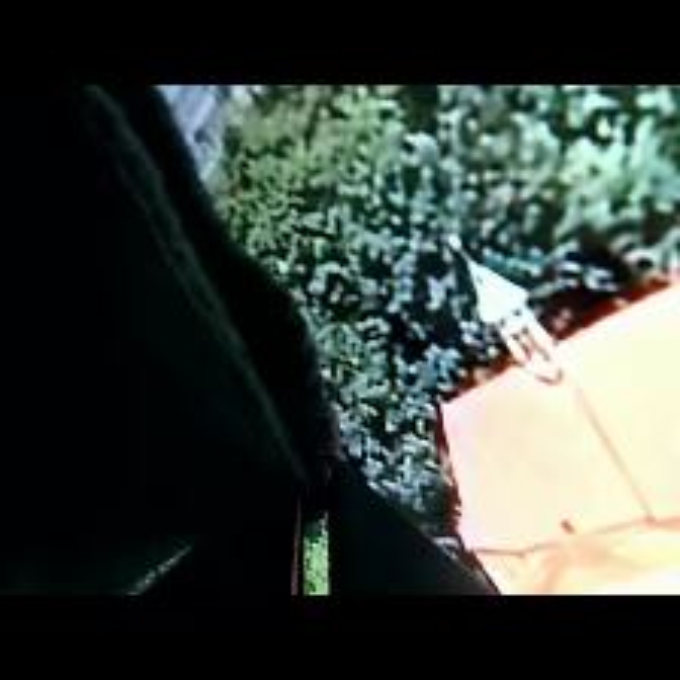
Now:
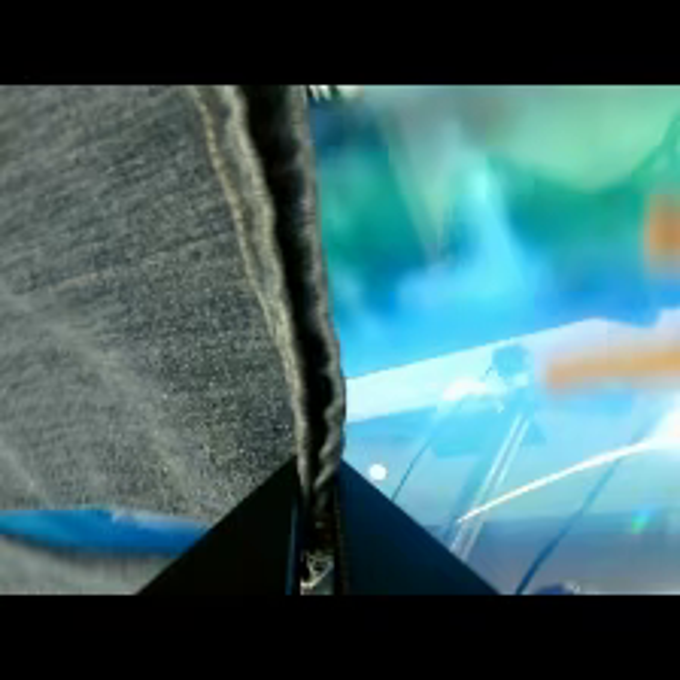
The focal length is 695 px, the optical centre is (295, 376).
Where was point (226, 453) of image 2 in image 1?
out of view
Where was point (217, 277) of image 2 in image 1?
out of view
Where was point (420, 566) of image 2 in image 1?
on the gripper
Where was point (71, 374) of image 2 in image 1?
out of view
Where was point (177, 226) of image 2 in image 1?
out of view
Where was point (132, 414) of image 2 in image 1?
out of view
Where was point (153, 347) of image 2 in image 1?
out of view
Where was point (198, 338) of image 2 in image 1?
out of view
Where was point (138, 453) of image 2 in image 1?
out of view
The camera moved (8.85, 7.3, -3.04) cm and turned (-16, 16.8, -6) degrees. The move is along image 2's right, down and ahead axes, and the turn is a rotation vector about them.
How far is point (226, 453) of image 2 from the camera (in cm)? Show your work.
Match in image 1: out of view, so can't triangulate
Estimated depth ≈ 23.0 cm
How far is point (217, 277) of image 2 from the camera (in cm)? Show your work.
Match in image 1: out of view, so can't triangulate
Estimated depth ≈ 20.0 cm
